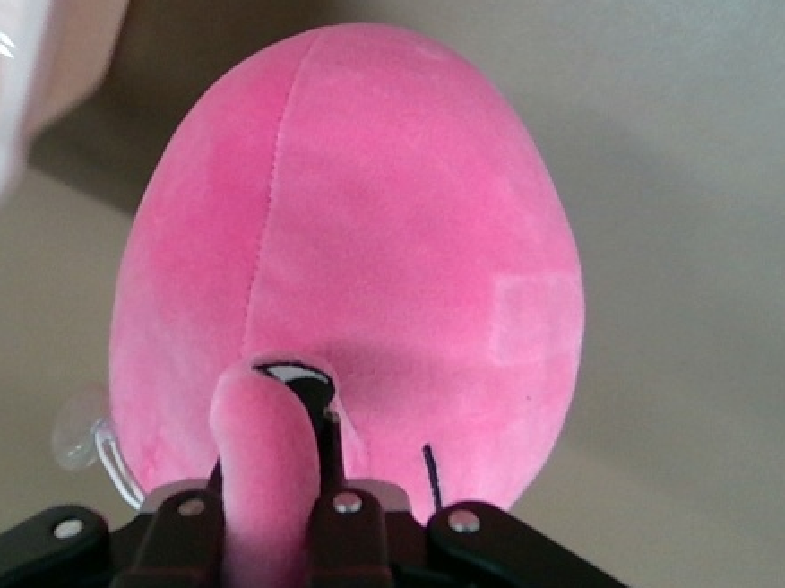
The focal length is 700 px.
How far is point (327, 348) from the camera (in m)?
0.159
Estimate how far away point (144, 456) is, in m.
0.174
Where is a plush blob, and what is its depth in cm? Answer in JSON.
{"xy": [350, 212], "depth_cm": 17.6}
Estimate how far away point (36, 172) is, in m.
0.456
